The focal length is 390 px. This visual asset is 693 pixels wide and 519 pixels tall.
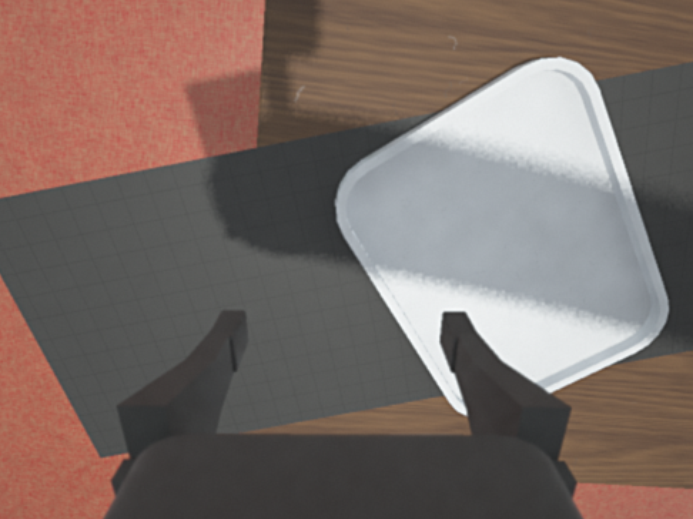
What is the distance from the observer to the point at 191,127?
3.282ft

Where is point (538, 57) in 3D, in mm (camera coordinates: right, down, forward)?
(105, -111, 208)

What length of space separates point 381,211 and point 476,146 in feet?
0.219

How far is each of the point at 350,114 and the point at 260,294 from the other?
12.7 cm

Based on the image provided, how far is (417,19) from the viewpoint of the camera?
7.74 inches

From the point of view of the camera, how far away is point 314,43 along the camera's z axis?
0.198 m

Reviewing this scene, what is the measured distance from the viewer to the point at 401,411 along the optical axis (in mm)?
302

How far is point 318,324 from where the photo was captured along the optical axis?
0.267 metres

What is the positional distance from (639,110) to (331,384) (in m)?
0.262

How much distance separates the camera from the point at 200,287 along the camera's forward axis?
0.823 ft

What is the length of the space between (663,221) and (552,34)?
0.143 meters

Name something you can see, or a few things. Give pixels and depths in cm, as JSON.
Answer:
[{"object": "tray", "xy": [511, 228], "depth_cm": 24.4}]

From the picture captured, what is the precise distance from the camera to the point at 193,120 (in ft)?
3.259

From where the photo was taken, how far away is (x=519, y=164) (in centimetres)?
22.8

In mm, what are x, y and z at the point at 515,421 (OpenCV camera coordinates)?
(36, 34, 85)
